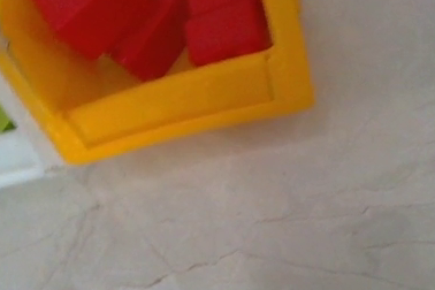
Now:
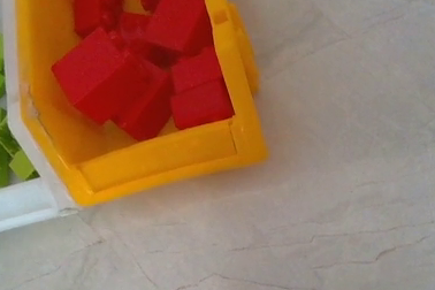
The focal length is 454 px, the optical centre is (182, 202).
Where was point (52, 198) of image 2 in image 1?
[35, 155]
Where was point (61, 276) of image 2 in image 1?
[52, 247]
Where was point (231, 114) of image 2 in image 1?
[269, 45]
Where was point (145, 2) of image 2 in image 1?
out of view
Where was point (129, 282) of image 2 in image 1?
[133, 256]
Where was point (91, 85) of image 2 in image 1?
[77, 5]
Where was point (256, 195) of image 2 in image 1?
[292, 152]
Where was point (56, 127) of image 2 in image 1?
[34, 63]
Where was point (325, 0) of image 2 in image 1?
out of view
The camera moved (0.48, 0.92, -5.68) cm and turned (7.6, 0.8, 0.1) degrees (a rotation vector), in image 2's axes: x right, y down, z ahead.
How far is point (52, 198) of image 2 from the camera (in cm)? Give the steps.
In image 1: (35, 155)
Lens distortion: small
Without the rotation = (35, 155) rotated by (-7.6, -0.8, -0.1) degrees = (29, 216)
Shift in x = 29 - 52 = -23 px
Pixels from centre = 29 - 182 = -153 px
Depth = (focal length * move right - pixels from centre * move ahead) / shift = (454 * 0.48 - (-153) * (-5.68)) / (-23) = (217.92 - 869.04) / (-23) = -651.12 / (-23) = 28.3 cm
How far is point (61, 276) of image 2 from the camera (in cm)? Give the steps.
In image 1: (52, 247)
Lens distortion: small
Without the rotation = (52, 247) rotated by (-7.6, -0.8, -0.1) degrees = (42, 310)
Shift in y = 310 - 276 = 34 px
Pixels from centre = 310 - 202 = 108 px
Depth = (focal length * move down - pixels from centre * move ahead) / shift = (454 * 0.92 - 108 * (-5.68)) / 34 = (417.68 - (-613.44)) / 34 = 1031.12 / 34 = 30.3 cm
